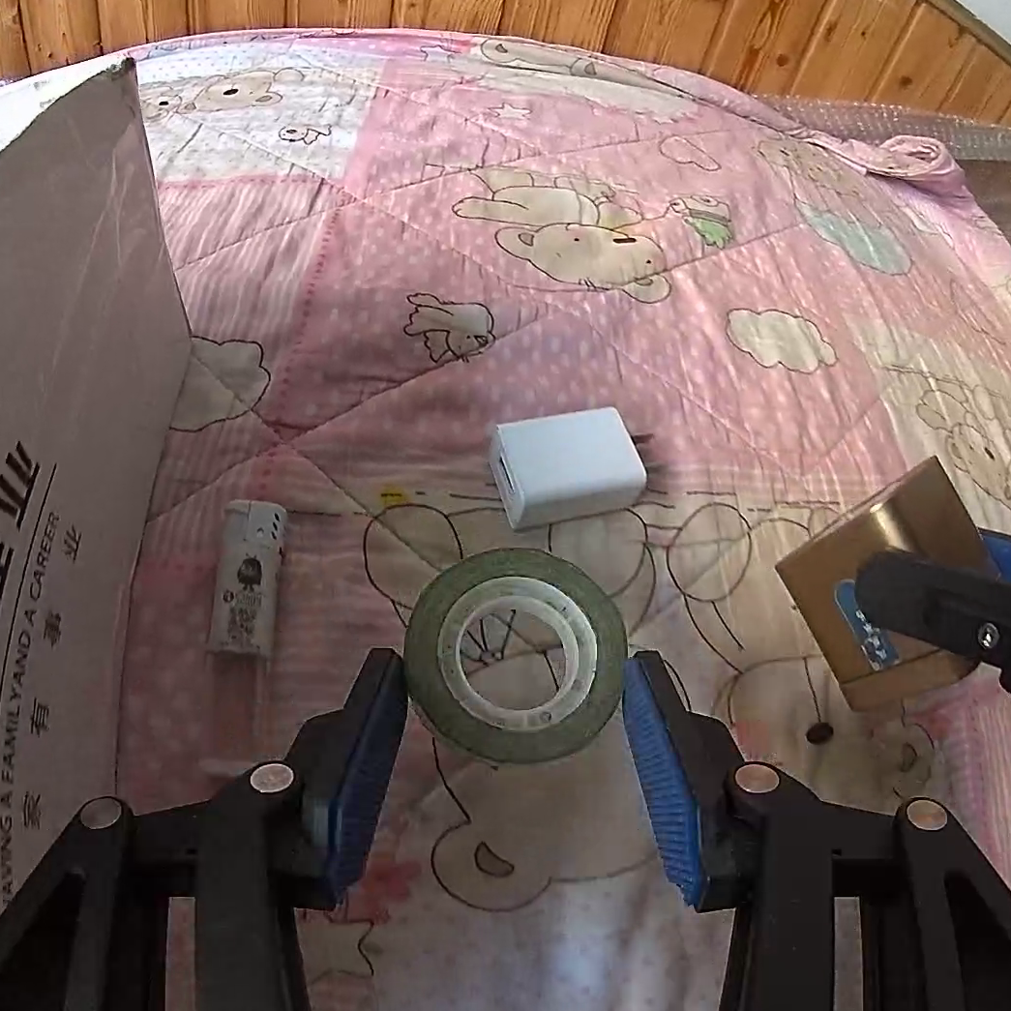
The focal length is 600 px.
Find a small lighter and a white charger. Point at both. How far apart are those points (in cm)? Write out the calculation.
Small lighter: pixel (247, 576), depth ~ 15.7 cm
White charger: pixel (568, 473), depth ~ 18.1 cm
Gap in the image plane ~ 9.7 cm
Depth gap = 18.1 - 15.7 = 2.4 cm
Straight-line distance = sqrt(gap in the image plane**2 + depth gap**2) = sqrt(9.7**2 + 2.4**2) = 10.0 cm
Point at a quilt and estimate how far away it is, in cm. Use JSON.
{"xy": [610, 174], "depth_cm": 31.7}
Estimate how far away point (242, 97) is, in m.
0.31
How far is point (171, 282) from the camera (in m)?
0.17
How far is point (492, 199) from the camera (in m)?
0.28
